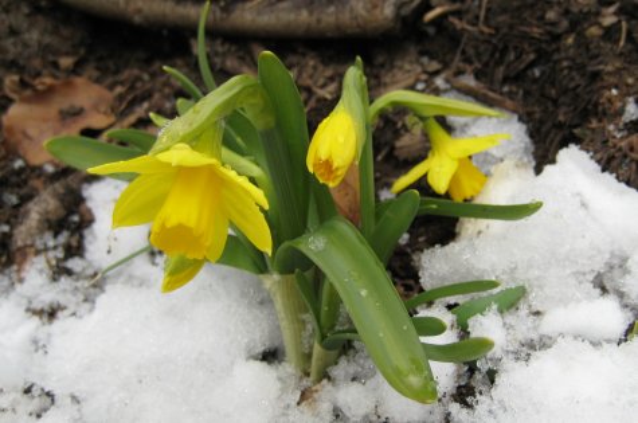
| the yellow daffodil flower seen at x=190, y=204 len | 51 mm |
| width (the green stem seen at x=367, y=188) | 5 mm |
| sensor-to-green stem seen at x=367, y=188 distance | 332 mm |
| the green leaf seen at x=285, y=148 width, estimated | 13 mm |
